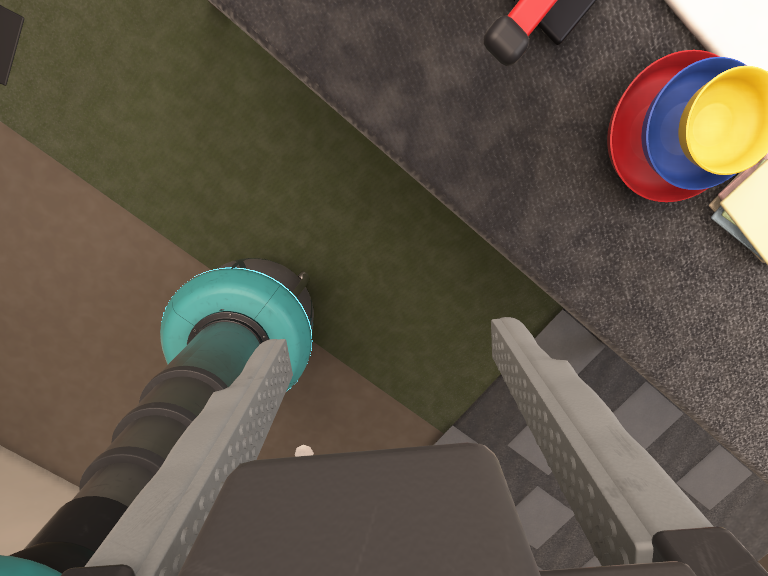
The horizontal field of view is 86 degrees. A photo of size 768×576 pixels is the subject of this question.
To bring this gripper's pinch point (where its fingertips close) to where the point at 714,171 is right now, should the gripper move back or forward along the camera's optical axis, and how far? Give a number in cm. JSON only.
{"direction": "forward", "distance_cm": 30.2}

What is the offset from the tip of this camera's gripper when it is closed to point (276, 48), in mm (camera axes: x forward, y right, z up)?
(361, -139, 328)

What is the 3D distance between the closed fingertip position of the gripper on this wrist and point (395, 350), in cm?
127.3

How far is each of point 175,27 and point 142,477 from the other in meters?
1.155

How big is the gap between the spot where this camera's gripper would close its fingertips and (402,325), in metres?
1.240

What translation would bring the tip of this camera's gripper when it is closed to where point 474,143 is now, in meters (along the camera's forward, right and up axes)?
(0.405, 0.122, 0.223)

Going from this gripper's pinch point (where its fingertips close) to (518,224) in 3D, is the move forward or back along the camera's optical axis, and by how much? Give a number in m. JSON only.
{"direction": "forward", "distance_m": 0.439}

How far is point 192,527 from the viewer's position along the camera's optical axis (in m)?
0.085

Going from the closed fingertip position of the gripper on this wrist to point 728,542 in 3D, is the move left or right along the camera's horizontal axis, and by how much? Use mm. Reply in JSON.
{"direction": "right", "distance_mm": 51}

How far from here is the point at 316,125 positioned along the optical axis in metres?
1.216

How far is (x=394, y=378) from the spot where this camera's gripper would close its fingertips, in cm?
132.0

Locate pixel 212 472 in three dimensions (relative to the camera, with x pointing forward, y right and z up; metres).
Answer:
(0.096, -0.040, -0.043)

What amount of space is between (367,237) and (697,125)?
36.57 inches

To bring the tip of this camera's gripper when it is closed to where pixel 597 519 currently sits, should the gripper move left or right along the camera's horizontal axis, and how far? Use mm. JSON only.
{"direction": "right", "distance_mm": 39}

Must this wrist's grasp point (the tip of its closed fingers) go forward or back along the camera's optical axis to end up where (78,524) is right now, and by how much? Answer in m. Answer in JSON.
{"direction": "forward", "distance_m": 0.265}

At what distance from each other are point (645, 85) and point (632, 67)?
32 millimetres

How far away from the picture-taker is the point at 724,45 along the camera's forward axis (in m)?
0.541

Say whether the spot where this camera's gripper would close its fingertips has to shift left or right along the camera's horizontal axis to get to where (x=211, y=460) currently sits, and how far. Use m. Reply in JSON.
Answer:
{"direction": "left", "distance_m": 0.043}

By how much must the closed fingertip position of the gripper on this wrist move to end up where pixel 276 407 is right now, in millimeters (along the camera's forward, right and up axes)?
(-21, -40, -18)

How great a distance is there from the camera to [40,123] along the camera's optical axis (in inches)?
46.17
